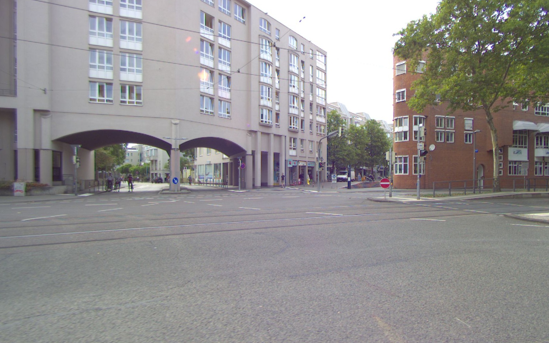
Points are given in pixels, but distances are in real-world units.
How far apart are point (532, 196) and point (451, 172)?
74.6 ft

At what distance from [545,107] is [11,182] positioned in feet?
218

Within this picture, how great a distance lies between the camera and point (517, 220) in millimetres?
9612

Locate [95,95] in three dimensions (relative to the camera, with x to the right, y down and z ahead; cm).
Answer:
(-1532, -629, 2762)

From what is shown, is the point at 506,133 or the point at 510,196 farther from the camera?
the point at 506,133

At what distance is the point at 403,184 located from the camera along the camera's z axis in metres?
39.9

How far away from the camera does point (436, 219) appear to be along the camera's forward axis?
32.4 feet

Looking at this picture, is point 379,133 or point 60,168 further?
point 379,133

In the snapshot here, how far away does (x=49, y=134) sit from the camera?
2644 centimetres

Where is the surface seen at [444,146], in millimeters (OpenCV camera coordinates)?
(22548, -3205, 41132)

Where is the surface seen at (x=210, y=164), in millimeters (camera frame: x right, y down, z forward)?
(-11257, -1223, 55796)

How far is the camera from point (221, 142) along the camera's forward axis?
39.7 m

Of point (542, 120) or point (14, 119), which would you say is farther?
point (542, 120)

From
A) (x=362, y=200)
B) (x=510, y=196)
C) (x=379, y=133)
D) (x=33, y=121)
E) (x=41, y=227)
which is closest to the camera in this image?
(x=41, y=227)

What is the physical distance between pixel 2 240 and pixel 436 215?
486 inches

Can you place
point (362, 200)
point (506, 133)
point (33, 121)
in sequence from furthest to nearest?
1. point (506, 133)
2. point (33, 121)
3. point (362, 200)

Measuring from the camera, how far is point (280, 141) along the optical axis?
41.3 meters

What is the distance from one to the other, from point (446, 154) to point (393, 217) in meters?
36.3

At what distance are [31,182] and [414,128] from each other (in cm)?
3974

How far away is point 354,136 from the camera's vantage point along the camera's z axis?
69176 mm

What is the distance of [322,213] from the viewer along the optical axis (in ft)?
38.1

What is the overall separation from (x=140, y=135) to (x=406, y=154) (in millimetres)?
31449

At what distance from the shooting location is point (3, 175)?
1053 inches
